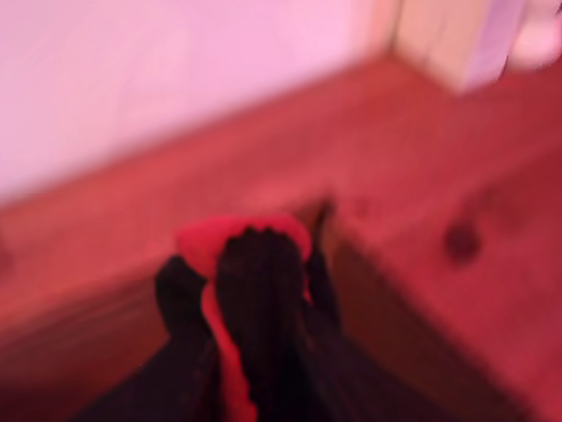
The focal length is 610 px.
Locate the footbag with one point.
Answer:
(241, 249)

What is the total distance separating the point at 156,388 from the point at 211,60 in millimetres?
466

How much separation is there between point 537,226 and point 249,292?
1.402 feet

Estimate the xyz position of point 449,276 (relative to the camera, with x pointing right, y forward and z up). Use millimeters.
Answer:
(119, 448, -46)

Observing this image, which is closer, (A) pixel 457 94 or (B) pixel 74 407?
(B) pixel 74 407

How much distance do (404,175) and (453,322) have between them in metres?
0.15

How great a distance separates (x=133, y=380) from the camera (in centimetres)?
9.1

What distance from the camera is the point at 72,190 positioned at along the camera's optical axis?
0.50 m

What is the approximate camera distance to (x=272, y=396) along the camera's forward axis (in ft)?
0.34

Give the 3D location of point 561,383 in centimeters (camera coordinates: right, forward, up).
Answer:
(16.9, 39.4, -10.4)

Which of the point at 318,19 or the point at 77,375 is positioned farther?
the point at 318,19

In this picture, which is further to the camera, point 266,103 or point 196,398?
point 266,103

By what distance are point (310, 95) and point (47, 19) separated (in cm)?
26.9

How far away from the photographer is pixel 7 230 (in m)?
0.47

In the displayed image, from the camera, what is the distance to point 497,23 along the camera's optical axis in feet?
1.87

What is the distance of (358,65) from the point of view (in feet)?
2.10

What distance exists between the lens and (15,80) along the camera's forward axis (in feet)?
1.41

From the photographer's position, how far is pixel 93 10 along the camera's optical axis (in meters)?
0.43
